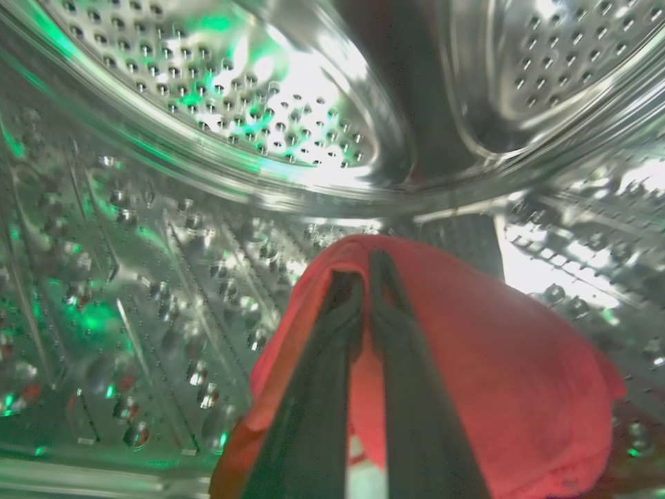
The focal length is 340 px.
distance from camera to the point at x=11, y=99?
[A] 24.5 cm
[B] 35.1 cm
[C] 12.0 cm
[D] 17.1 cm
A
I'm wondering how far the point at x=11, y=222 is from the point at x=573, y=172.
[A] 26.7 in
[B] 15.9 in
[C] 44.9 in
B
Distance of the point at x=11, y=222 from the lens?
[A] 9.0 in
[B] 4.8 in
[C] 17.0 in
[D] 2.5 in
A
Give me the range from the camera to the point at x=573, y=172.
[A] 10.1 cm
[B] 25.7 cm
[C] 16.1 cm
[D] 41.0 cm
B
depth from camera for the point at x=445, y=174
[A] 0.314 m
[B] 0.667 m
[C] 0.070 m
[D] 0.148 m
A
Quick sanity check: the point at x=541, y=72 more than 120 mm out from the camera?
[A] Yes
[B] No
A
